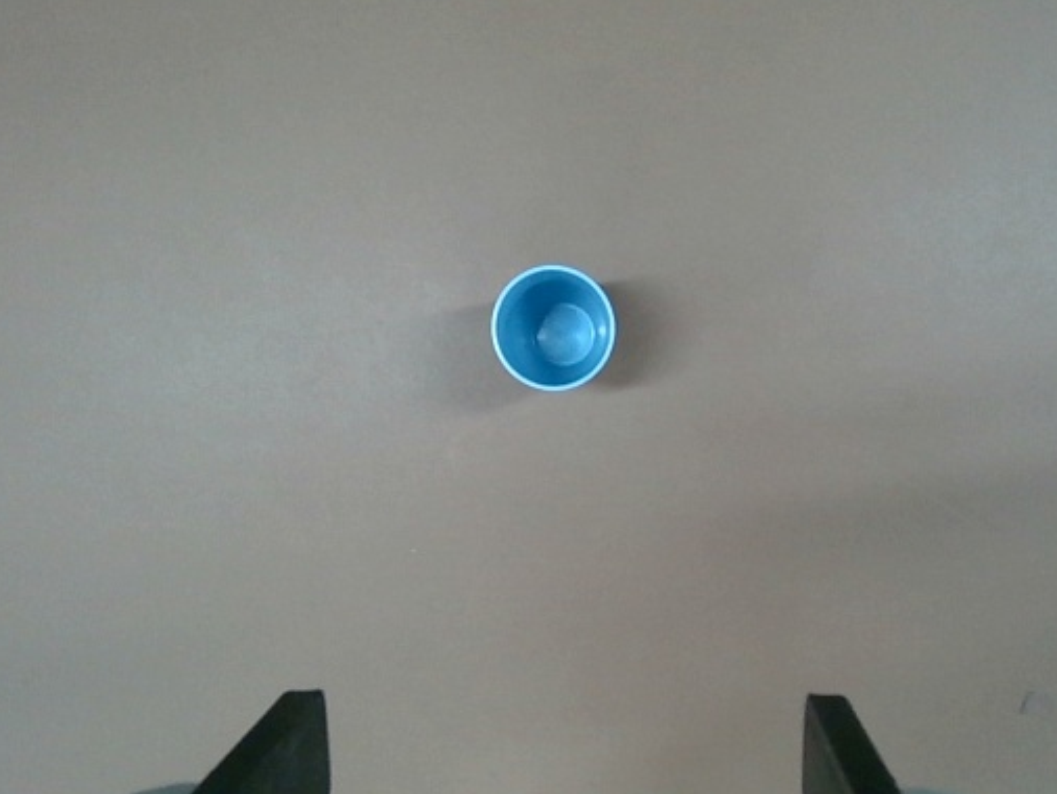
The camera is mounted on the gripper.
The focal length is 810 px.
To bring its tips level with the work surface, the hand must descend 45.3 cm.
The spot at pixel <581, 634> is 0.0 cm above the work surface.
